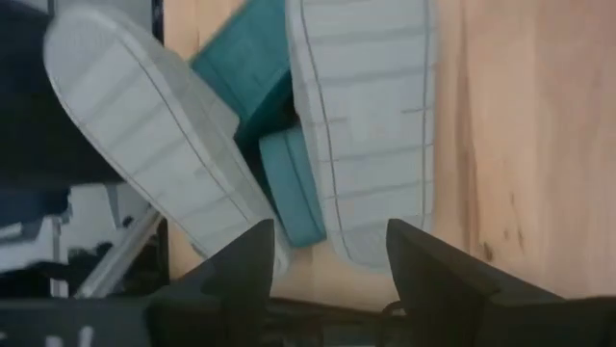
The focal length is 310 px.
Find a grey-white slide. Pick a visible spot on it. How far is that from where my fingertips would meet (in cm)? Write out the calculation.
Where the fingertips would meet: pixel (335, 229), depth ≈ 10.9 cm
Grey-white slide: pixel (362, 41), depth ≈ 19.1 cm
Forward = object depth - fingertip depth = 19.1 - 10.9 = 8.2 cm
Right of the fingertips ≈ 2.4 cm
Down from the fingertips ≈ -10.1 cm
Straight-line distance = sqrt(forward^2 + right^2 + down^2) = sqrt(8.2^2 + 2.4^2 + (-10.1)^2) = 13.2 cm
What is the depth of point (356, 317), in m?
0.266
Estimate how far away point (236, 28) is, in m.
0.269
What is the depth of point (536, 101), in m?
0.225
